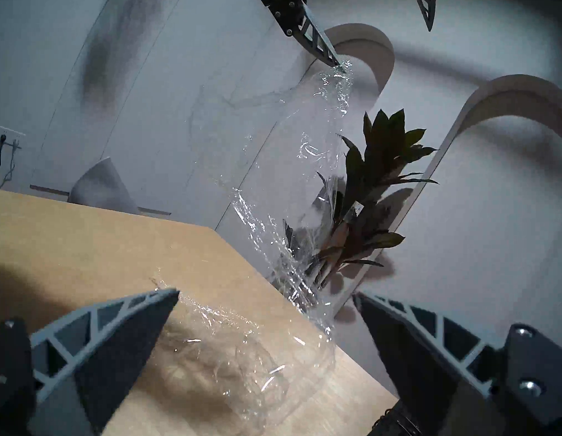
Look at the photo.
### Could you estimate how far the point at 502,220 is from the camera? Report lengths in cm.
139.0 cm

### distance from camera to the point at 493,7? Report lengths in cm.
133.4 cm

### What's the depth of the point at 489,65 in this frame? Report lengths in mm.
1341 mm

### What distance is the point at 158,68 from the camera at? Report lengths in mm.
1787 mm

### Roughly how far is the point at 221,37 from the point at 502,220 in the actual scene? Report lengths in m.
2.346 m

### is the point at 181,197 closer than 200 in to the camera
yes

